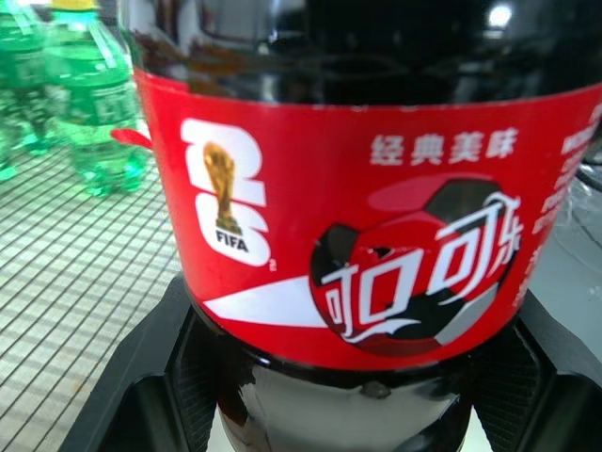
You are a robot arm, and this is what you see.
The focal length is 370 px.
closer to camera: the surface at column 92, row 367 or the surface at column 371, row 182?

surface at column 371, row 182

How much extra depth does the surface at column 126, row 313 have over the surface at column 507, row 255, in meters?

0.193

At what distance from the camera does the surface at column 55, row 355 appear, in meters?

0.220

